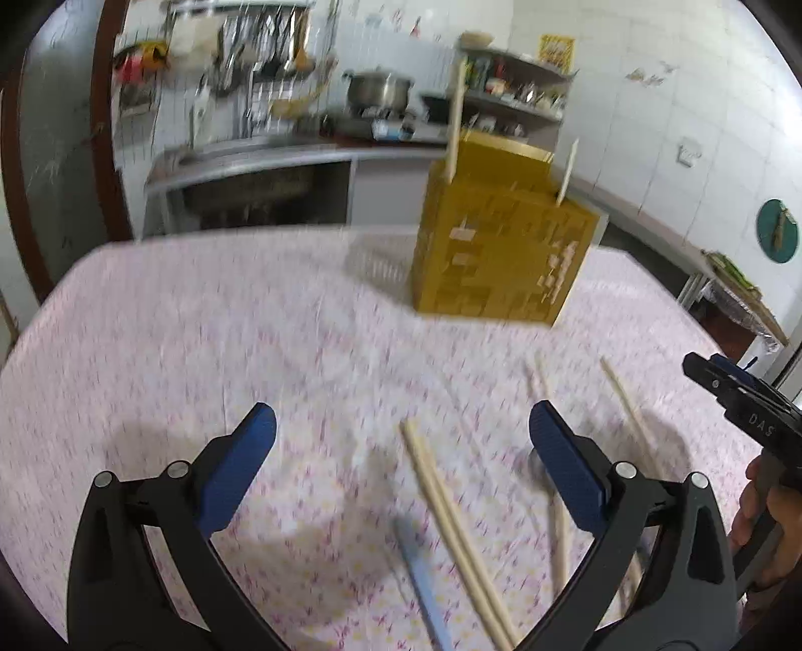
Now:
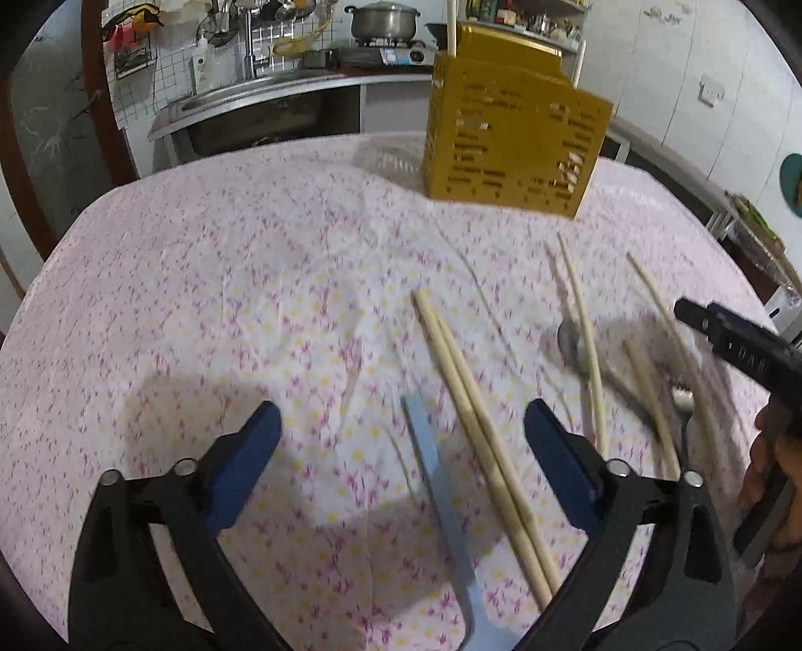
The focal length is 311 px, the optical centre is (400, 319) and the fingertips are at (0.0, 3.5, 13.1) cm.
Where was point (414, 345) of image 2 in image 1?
[403, 472]
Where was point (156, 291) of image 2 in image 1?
[157, 392]
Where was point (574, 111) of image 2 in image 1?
[561, 227]
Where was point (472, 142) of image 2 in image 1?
[461, 263]
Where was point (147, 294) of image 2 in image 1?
[147, 393]
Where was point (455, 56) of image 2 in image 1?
[452, 180]
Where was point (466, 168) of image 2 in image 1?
[454, 286]
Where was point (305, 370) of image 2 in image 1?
[308, 494]
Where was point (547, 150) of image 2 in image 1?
[531, 266]
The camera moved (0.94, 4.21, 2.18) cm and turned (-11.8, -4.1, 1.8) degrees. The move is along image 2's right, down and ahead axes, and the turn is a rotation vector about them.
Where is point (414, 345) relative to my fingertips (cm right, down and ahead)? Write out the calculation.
Same point in image 1: (403, 472)
Lens distortion: too large to triangulate
Depth by eye: about 16.2 cm
Right of the camera = (x - centre x) * depth / focal length = (414 - 400) * 16.2 / 311 = 0.7 cm
Down from the camera = (y - centre y) * depth / focal length = (345 - 319) * 16.2 / 311 = 1.4 cm
From the fingertips = (right, down, depth) - fingertips = (0.7, 1.4, 16.2) - (0.0, 3.5, 13.1) = (0.7, -2.1, 3.1) cm
Between the fingers? no
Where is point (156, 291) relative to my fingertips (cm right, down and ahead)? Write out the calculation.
Same point in image 1: (157, 392)
Lens distortion: noticeable, but triangulation still works here
Corrected for the turn = (157, 392) rotated by (11.8, 4.1, -1.8) degrees = (198, 331)
Disparity in x = 198 - 156 = 42 px
Pixels from centre = 198 - 400 = -202 px
Depth = (focal length * move right - pixels from centre * move ahead) / disparity = (311 * 0.94 - (-202) * 2.18) / 42 = (292.34 - (-440.36)) / 42 = 732.7 / 42 = 17.4 cm
Right of the camera: about -17.8 cm
Down from the camera: about -2.0 cm
From the fingertips = (right, down, depth) - fingertips = (-17.8, -2.0, 17.4) - (0.0, 3.5, 13.1) = (-17.8, -5.5, 4.3) cm
Between the fingers? no
